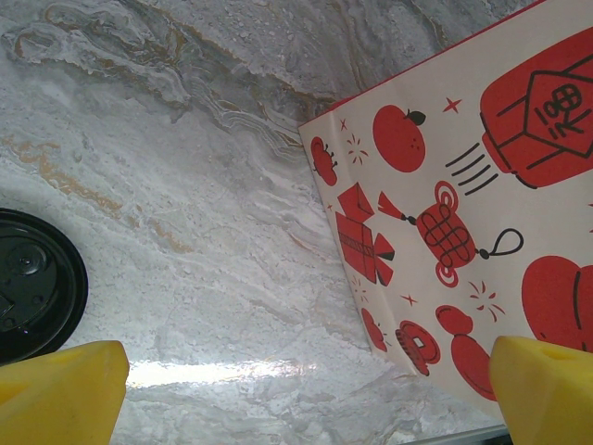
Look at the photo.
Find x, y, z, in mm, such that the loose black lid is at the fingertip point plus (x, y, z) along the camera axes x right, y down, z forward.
(-156, 0, 116)

